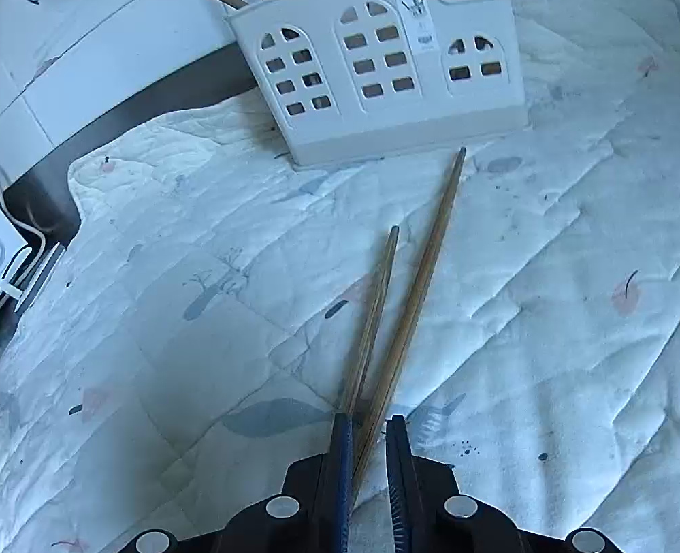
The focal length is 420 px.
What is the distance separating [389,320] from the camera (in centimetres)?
18.6

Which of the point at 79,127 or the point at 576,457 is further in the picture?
the point at 79,127

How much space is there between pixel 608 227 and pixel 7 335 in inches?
22.31

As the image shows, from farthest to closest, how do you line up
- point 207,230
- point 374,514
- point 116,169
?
point 116,169
point 207,230
point 374,514

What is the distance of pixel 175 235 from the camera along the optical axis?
0.337 m

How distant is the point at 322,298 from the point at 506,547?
0.162m

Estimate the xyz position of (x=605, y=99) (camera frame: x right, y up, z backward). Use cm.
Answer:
(21.7, 15.6, -27.8)

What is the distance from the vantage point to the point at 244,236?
289 mm

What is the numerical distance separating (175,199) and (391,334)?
31.1cm

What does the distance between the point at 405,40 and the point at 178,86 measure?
11.00 inches

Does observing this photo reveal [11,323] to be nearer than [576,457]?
No

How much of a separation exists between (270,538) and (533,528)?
0.283ft

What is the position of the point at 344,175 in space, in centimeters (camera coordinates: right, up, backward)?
(0.3, 7.4, -30.3)

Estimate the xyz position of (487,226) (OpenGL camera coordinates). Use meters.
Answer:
(0.077, 0.027, -0.210)

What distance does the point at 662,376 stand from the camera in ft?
0.385

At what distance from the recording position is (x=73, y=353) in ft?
0.890

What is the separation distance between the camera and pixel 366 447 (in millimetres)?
143

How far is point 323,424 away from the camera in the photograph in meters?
0.159

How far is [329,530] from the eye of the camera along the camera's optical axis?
0.071 meters

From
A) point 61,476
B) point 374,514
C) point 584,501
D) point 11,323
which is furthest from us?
point 11,323

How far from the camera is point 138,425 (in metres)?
0.194

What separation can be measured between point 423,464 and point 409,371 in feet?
0.227

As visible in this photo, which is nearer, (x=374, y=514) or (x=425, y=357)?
(x=374, y=514)
